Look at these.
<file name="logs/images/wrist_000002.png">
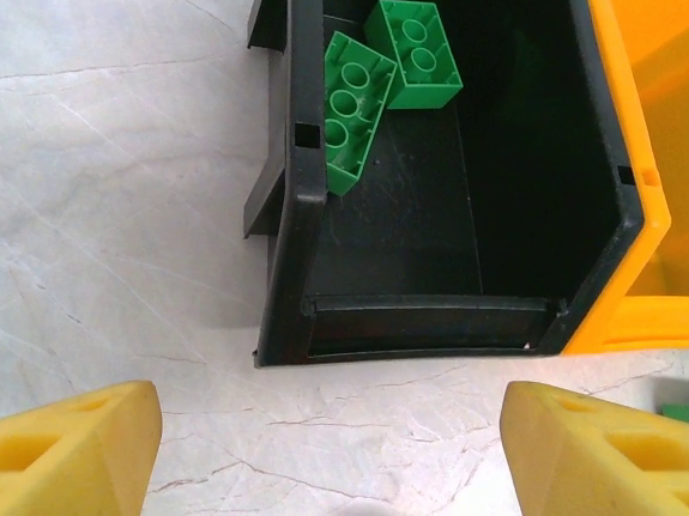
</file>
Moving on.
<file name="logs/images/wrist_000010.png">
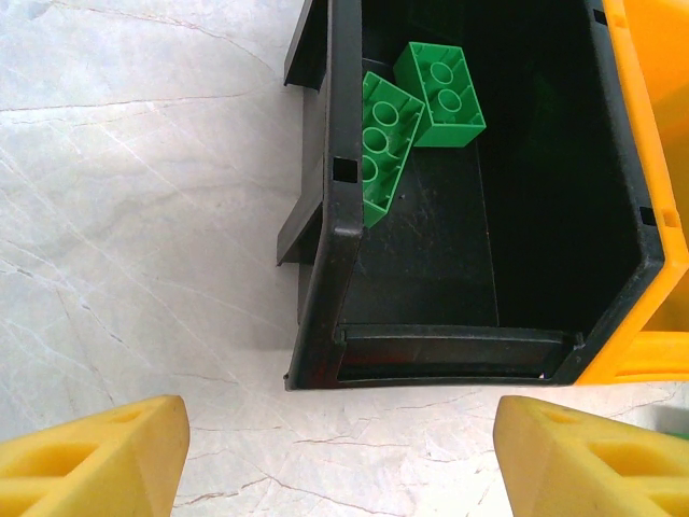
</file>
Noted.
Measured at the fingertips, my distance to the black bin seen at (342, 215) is 4.9 centimetres.
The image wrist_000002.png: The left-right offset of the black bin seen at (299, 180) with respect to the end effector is 0.8 centimetres to the left.
